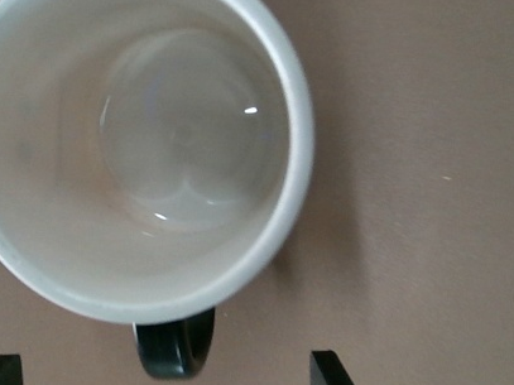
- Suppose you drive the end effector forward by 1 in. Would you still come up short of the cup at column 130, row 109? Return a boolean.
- True
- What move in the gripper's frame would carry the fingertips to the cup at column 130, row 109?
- It's 0.7 in to the left, 3.3 in up and 2.2 in forward in the gripper's frame.
